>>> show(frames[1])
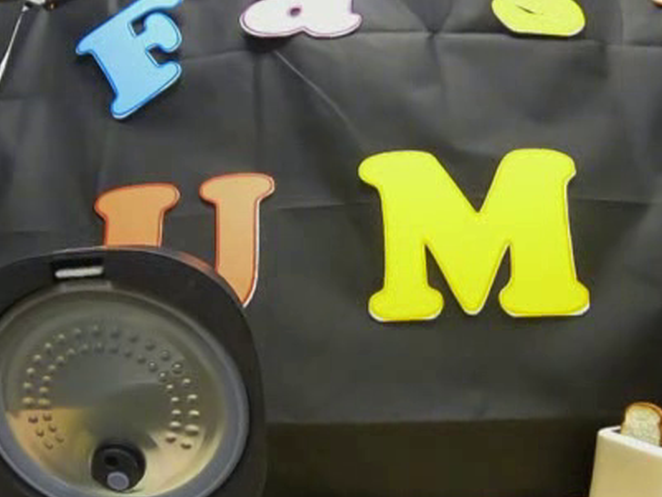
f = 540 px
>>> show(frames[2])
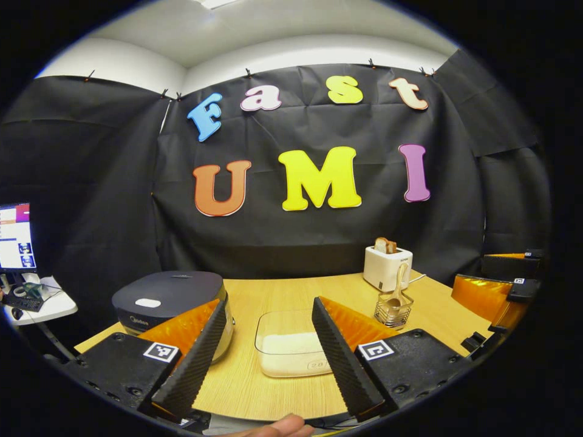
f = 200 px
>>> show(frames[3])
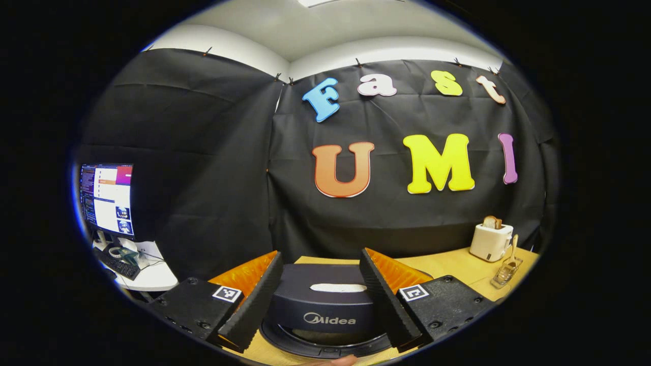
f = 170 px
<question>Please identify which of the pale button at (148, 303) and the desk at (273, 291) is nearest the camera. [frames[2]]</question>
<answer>The pale button</answer>
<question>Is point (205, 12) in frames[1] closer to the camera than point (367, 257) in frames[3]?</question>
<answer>No</answer>
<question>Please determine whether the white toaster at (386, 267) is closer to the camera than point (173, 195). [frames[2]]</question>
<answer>Yes</answer>
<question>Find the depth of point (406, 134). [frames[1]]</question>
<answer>Approx. 0.825 metres</answer>
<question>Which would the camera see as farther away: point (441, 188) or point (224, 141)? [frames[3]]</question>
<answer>Point (224, 141)</answer>
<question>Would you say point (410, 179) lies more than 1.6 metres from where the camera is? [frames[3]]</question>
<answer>No</answer>
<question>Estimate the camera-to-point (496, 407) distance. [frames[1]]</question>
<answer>Approx. 0.719 metres</answer>
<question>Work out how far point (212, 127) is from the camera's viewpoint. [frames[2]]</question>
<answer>Approx. 0.890 metres</answer>
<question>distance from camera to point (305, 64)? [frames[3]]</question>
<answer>Approx. 1.019 metres</answer>
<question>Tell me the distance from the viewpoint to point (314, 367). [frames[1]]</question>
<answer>Approx. 0.765 metres</answer>
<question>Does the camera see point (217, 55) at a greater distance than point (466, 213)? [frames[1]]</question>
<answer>Yes</answer>
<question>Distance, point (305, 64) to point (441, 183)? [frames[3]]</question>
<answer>Approx. 1.428 metres</answer>
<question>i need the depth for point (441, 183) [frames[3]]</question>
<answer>Approx. 0.570 metres</answer>
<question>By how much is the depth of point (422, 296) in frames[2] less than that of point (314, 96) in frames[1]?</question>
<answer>0.395 metres</answer>
